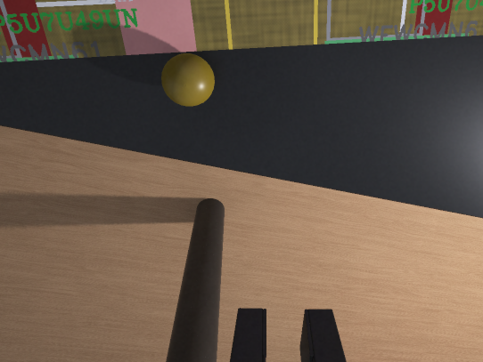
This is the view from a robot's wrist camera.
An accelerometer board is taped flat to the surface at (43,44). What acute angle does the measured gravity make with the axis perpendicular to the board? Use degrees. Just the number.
0

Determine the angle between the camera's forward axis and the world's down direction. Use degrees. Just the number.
28

